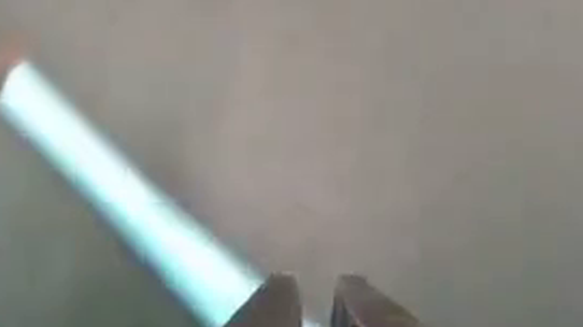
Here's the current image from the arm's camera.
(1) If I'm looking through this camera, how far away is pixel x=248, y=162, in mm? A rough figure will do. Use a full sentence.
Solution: From where the picture was taken, pixel x=248, y=162 is about 137 millimeters away.
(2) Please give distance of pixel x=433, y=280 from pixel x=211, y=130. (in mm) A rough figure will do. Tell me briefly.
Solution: Pixel x=433, y=280 and pixel x=211, y=130 sit about 54 millimeters from each other.
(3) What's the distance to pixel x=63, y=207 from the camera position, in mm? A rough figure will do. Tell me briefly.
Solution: Pixel x=63, y=207 is at a depth of 128 millimeters.
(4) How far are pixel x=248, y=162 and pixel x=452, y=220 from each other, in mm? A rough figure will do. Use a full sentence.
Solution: Measured point to point, pixel x=248, y=162 and pixel x=452, y=220 are 44 millimeters apart.
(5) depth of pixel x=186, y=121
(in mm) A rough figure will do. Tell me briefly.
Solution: Along the camera's viewing axis, pixel x=186, y=121 is 135 millimeters out.
